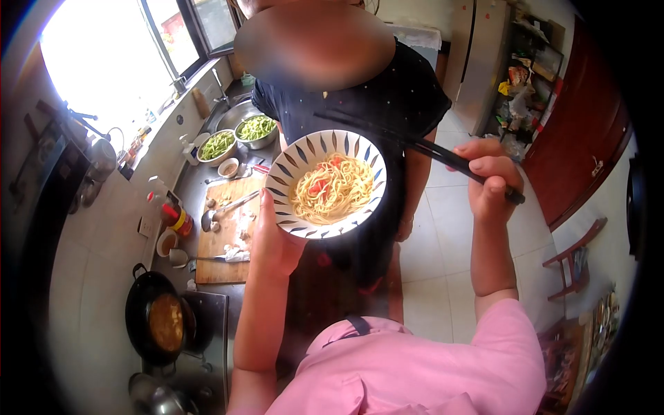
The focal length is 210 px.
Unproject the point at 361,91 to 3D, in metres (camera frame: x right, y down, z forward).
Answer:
(0.079, -0.211, 0.345)

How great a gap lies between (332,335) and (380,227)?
0.352m

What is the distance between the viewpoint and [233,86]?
5.432 feet

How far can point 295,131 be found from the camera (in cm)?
44.8

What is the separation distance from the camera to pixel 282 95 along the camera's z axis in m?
0.417

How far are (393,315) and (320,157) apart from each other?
1.307m

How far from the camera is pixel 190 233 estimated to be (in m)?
0.874

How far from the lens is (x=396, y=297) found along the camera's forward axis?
129.3 centimetres

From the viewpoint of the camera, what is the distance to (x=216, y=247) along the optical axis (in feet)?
2.653

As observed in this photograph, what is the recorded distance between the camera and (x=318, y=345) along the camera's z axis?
1.390 feet

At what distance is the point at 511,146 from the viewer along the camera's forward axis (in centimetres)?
159.7

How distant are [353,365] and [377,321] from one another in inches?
9.38

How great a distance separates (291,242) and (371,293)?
1130mm

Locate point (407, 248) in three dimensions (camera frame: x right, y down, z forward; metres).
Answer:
(0.690, 0.320, 1.519)

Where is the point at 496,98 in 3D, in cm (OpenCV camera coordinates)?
(203.8, -123.6, 154.8)

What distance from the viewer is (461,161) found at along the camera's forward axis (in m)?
0.162
